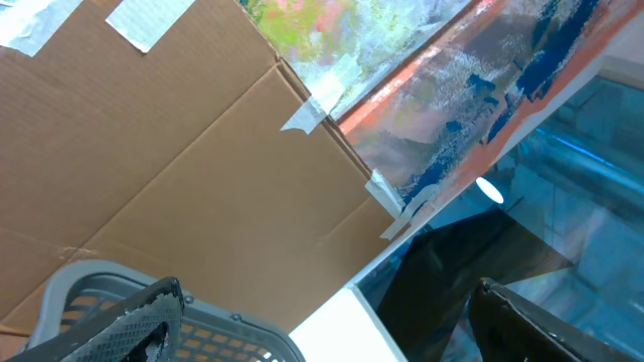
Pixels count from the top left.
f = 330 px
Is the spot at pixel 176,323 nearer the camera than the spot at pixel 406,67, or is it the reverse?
The spot at pixel 176,323.
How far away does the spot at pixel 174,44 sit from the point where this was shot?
15.3 in.
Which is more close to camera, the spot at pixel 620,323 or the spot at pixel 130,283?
The spot at pixel 130,283.
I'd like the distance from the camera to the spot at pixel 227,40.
16.3 in.
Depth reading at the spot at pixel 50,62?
13.5 in.
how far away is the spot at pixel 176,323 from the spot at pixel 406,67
22.6 in.
